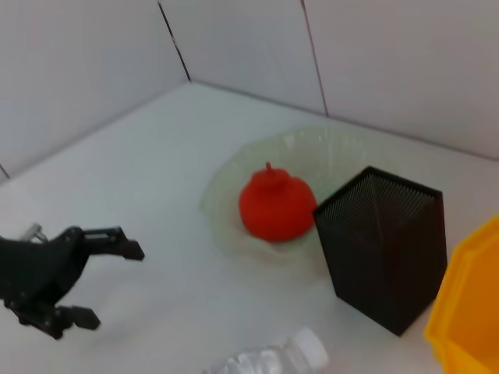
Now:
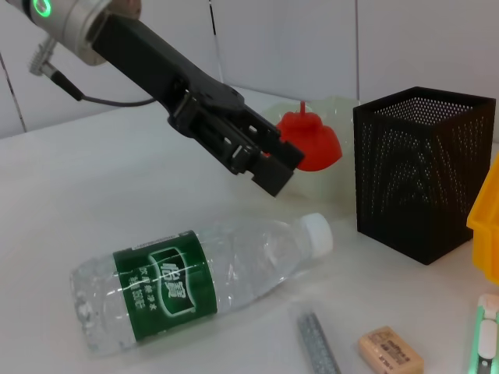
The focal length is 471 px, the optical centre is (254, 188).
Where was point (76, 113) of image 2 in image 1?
[53, 147]
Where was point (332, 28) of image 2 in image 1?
[287, 37]
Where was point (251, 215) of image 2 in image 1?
[239, 282]
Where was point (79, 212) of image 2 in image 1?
[82, 295]
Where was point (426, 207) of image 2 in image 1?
[389, 298]
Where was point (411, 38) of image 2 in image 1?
[365, 54]
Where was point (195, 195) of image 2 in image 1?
[185, 259]
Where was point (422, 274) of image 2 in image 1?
[395, 349]
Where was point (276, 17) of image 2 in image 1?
[229, 22]
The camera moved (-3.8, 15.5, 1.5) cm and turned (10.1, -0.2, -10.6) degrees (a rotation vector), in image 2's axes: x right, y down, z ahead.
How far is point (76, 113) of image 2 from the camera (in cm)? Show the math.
Same point in image 1: (53, 147)
Lens distortion: small
With the camera's turn undone = (53, 147) rotated by (-10.1, 0.2, 10.6) degrees = (59, 194)
Disparity in y = 194 - 113 = 81 px
Pixels from centre = 194 - 188 = 6 px
Depth = (focal length * move down - pixels from centre * move ahead) / disparity = (471 * 15.5 - 6 * 1.5) / 81 = (7300.5 - 9) / 81 = 7291.5 / 81 = 90.0 cm
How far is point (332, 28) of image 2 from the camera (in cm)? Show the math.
Same point in image 1: (287, 37)
Lens distortion: small
With the camera's turn undone = (287, 37) rotated by (-10.1, 0.2, 10.6) degrees = (306, 132)
Disparity in y = 132 - 28 = 104 px
Pixels from centre = 132 - 188 = -56 px
Depth = (focal length * move down - pixels from centre * move ahead) / disparity = (471 * 15.5 - (-56) * 1.5) / 104 = (7300.5 - (-84)) / 104 = 7384.5 / 104 = 71.0 cm
